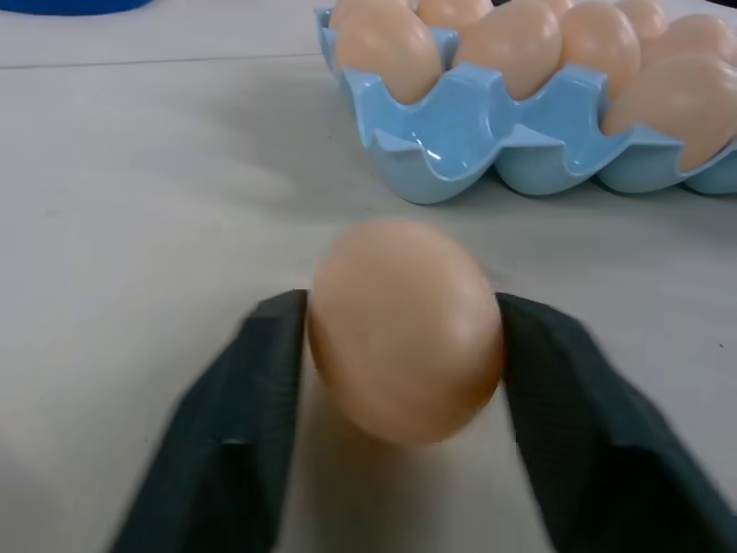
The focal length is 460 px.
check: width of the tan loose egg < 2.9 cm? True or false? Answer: false
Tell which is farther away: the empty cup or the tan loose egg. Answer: the empty cup
